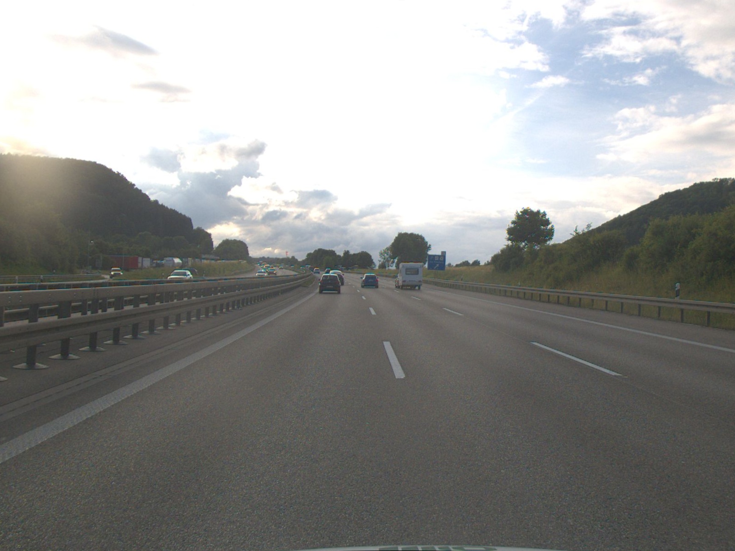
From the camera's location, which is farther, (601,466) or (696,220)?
(696,220)

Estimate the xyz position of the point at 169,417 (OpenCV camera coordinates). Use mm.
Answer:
(-2078, 1423, 7894)

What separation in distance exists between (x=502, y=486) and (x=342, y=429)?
2312 mm

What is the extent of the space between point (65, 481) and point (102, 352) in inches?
339

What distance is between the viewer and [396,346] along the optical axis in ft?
51.0

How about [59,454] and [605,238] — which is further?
[605,238]

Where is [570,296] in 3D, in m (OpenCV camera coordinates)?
(12.01, 1.21, 43.50)

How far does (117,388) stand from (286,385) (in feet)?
7.18

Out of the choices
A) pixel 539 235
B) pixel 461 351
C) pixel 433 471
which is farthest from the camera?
pixel 539 235

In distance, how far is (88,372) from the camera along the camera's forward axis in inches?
446

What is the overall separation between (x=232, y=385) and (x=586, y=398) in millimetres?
4655

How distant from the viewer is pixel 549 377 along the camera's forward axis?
11043 millimetres

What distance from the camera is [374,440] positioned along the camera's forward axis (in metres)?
6.82

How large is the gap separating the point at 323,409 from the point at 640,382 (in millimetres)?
4830

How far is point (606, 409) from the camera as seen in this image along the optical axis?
8.42m

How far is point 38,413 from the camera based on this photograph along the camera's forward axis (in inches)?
320

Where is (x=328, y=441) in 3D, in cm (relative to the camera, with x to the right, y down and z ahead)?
(-35, 143, 675)

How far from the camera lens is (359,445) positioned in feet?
21.7

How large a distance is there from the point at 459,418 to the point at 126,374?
573 cm

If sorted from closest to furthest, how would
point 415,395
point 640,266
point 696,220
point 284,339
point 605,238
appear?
point 415,395 → point 284,339 → point 696,220 → point 640,266 → point 605,238

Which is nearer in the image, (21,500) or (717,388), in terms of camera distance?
(21,500)

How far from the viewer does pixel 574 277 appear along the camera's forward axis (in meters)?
55.4

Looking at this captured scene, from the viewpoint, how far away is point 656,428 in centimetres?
737
